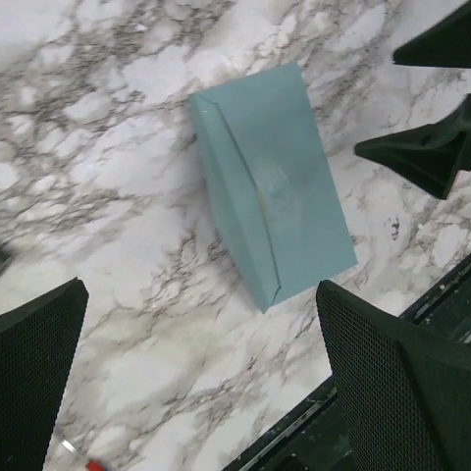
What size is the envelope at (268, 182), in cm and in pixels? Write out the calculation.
True size: about 21.9 cm
Edge pixels: (237, 80), (301, 291)
Size in the image = sqrt((301 - 237)^2 + (291 - 80)^2) = 220 px
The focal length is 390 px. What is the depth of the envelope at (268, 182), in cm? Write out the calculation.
Distance from the camera = focal length * true size / size in the image = 390 * 21.9 / 220 = 38.8 cm
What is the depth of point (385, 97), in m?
0.41
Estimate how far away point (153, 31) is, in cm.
33.4
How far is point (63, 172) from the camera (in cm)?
32.7
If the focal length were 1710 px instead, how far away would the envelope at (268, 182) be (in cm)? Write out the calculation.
Distance from the camera = focal length * true size / size in the image = 1710 * 21.9 / 220 = 170.2 cm
